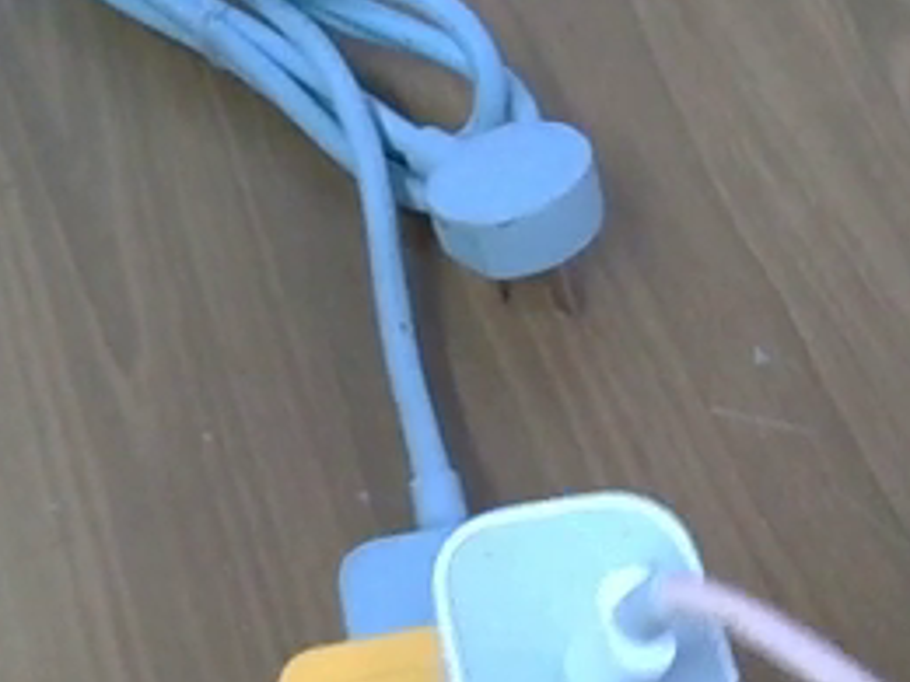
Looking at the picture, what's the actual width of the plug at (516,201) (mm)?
From the image, the width of the plug at (516,201) is estimated at 36 mm.
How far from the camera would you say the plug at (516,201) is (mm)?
The distance from the camera to the plug at (516,201) comes out to 284 mm.
